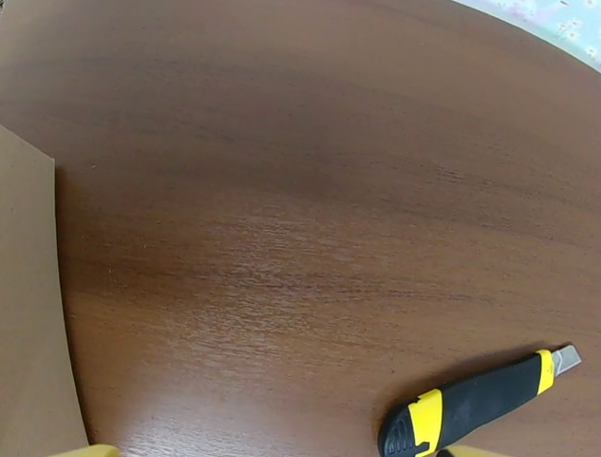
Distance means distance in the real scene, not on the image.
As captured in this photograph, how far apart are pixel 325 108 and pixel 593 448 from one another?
363mm

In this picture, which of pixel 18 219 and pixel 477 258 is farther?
pixel 477 258

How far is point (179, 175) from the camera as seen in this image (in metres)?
0.245

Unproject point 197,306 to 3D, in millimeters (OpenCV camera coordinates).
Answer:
(-62, 46, 230)

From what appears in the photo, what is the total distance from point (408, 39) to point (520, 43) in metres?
0.124

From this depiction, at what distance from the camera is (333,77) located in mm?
266

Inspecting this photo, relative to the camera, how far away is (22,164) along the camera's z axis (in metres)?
0.181

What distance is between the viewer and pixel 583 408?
0.236 meters

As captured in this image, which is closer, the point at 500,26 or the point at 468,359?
the point at 468,359

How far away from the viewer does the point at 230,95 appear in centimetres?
25.8

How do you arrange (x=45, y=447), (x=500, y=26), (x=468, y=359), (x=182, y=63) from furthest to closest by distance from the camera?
1. (x=500, y=26)
2. (x=182, y=63)
3. (x=468, y=359)
4. (x=45, y=447)

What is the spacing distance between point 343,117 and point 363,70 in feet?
0.144

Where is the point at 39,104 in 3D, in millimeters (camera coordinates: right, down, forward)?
(-200, -102, 248)

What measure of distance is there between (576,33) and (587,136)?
5.68 inches

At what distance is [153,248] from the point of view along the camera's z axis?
0.235m

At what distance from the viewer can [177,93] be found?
25.6 cm

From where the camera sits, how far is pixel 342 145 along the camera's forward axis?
0.842ft

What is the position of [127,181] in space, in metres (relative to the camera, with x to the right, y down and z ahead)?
(-0.111, -0.032, 0.241)

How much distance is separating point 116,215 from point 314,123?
142 mm

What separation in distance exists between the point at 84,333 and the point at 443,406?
0.750 ft

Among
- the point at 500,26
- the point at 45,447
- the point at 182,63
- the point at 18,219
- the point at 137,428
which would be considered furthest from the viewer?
the point at 500,26

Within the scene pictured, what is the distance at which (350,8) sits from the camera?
0.923 feet

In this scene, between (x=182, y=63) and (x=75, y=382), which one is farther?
(x=182, y=63)
